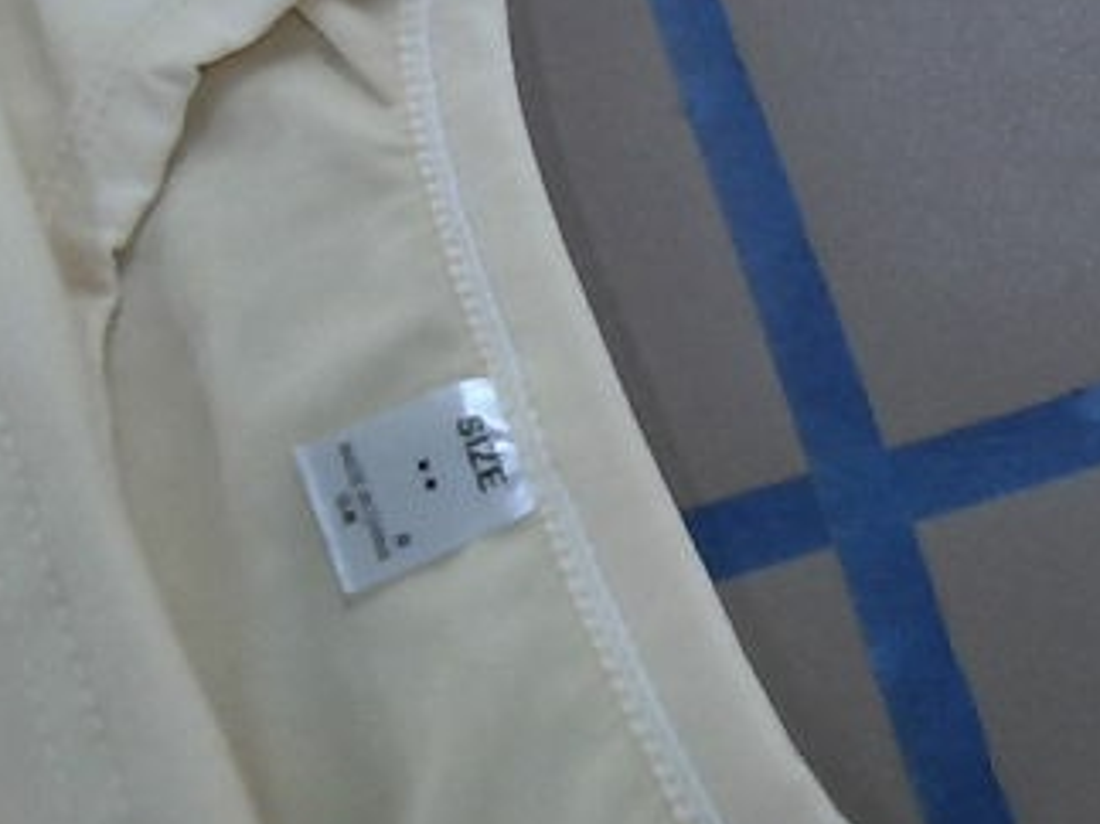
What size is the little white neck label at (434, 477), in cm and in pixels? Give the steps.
Physical size ≈ 2.6 cm
Edge pixels: (322, 524), (514, 445)
Apparent size = √((514 − 322)² + (524 − 445)²) = 208 px
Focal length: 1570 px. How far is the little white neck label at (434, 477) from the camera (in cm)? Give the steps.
Distance = focal length × physical size ÷ apparent size = 1570 × 2.6 ÷ 208 = 19.6 cm
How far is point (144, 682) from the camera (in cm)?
18.9
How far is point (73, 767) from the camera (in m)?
0.185
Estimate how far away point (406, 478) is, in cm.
19.6
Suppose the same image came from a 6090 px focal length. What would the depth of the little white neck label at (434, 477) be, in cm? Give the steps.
Distance = focal length × physical size ÷ apparent size = 6090 × 2.6 ÷ 208 = 76.1 cm
